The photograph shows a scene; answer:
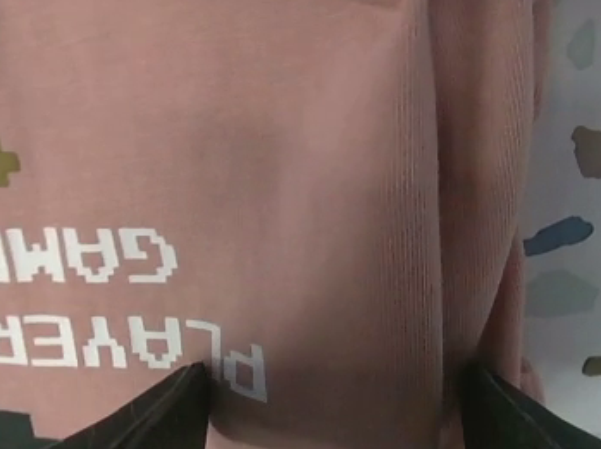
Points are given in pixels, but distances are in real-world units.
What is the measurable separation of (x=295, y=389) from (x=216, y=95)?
6.0cm

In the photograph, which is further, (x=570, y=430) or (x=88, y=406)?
(x=88, y=406)

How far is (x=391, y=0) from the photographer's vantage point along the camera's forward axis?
105 millimetres

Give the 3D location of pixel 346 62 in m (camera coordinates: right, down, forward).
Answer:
(0.008, -0.026, 0.111)

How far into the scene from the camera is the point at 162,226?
139 millimetres

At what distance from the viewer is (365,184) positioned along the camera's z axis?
0.115m

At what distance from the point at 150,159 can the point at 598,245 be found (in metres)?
0.093

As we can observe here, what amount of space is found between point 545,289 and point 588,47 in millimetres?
52

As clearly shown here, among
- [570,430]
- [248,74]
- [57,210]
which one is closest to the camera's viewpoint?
[570,430]

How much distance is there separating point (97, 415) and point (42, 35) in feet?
0.282

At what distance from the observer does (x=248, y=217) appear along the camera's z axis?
0.132 metres

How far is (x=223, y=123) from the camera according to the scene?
0.127 metres

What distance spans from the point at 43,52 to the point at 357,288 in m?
0.074

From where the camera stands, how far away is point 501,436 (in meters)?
0.108

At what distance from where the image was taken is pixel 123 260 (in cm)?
14.5

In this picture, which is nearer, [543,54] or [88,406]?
[543,54]

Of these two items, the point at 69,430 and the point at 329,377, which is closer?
the point at 329,377

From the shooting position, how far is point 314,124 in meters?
0.118

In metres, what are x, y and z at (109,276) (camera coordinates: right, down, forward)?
(-0.041, 0.011, 0.148)

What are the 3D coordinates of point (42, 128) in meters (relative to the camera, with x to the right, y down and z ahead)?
(-0.051, -0.019, 0.140)

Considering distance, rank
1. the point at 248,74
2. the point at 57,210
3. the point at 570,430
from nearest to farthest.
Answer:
the point at 570,430
the point at 248,74
the point at 57,210

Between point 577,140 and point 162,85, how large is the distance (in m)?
0.080

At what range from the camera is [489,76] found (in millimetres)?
109
